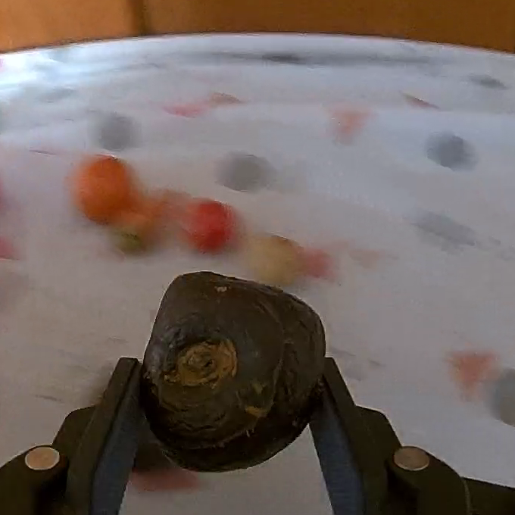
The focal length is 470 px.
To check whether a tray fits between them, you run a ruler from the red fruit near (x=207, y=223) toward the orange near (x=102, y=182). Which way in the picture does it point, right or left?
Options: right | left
left
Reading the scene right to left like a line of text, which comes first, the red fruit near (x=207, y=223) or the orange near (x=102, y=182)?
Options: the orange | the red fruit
the red fruit
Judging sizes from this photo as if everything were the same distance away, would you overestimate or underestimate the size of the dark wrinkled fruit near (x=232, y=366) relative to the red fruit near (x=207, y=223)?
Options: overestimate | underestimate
overestimate
